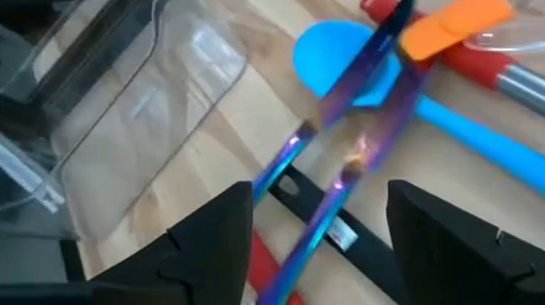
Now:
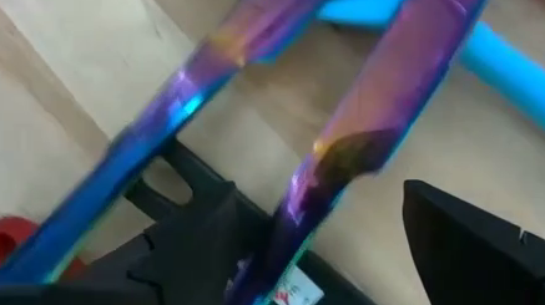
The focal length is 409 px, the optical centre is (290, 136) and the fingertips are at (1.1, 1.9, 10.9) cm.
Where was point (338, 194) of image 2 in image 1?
[355, 184]
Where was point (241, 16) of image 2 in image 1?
[319, 108]
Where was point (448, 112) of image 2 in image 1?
[421, 144]
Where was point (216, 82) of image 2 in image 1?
[308, 138]
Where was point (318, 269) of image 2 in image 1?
[352, 221]
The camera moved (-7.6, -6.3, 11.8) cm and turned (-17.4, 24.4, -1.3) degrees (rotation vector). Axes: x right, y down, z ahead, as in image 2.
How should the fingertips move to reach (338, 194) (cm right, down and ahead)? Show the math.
In image 1: (355, 184)
Lens distortion: small
Corrected for the turn = (355, 184) rotated by (17.4, -24.4, 1.3) degrees = (176, 56)
Disparity in x = 176 - 338 = -162 px
Pixels from centre = 176 - 290 = -114 px
Depth = (focal length * move right - pixels from centre * move ahead) / disparity = (409 * (-7.6) - (-114) * 11.8) / (-162) = (-3108.4 - (-1345.2)) / (-162) = -1763.2 / (-162) = 10.9 cm
Right of the camera = (x - centre x) * depth / focal length = (338 - 290) * 10.9 / 409 = 1.3 cm
Down from the camera = (y - centre y) * depth / focal length = (194 - 136) * 10.9 / 409 = 1.5 cm
Offset = (right, down, depth) - fingertips = (1.3, 1.5, 10.9) - (1.1, 1.9, 10.9) = (0.2, -0.4, 0.0) cm
Between the fingers? yes
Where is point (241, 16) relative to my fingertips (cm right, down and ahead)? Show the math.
In image 1: (319, 108)
Lens distortion: small
Corrected for the turn = (319, 108) rotated by (17.4, -24.4, 1.3) degrees = (135, -34)
Disparity in x = 135 - 241 = -106 px
Pixels from centre = 135 - 290 = -155 px
Depth = (focal length * move right - pixels from centre * move ahead) / disparity = (409 * (-7.6) - (-155) * 11.8) / (-106) = (-3108.4 - (-1829)) / (-106) = -1279.4 / (-106) = 12.1 cm
Right of the camera = (x - centre x) * depth / focal length = (241 - 290) * 12.1 / 409 = -1.4 cm
Down from the camera = (y - centre y) * depth / focal length = (16 - 136) * 12.1 / 409 = -3.6 cm
Offset = (right, down, depth) - fingertips = (-1.4, -3.6, 12.1) - (1.1, 1.9, 10.9) = (-2.5, -5.5, 1.2) cm
Between the fingers? no
